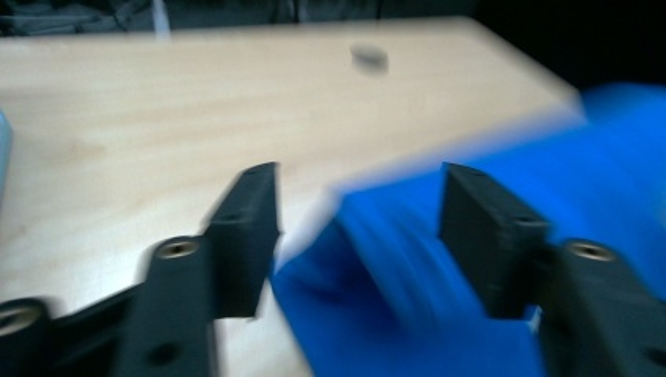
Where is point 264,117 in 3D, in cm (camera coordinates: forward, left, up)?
(32.9, 6.6, 6.9)

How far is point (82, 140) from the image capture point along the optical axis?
26.5 centimetres

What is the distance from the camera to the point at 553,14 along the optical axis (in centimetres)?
79.2

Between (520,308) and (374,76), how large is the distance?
386 mm

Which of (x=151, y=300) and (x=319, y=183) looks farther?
(x=319, y=183)

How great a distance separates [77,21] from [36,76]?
1.72 m

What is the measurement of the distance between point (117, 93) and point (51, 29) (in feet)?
5.66

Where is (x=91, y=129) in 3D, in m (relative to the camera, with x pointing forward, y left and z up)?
(0.274, 0.196, 0.048)

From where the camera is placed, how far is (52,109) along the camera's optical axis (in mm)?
282

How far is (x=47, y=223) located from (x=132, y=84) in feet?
0.55

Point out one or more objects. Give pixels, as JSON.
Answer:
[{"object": "blue cloth", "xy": [440, 314]}]

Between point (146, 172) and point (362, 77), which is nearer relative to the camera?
point (146, 172)

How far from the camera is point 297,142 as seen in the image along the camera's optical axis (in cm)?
31.2

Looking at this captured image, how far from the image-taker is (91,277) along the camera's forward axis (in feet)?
0.64

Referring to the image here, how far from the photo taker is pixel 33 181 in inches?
9.14

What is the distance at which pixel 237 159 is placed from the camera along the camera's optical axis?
0.28m

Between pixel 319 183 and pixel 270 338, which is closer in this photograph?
pixel 270 338

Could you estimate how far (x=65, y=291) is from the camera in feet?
0.62
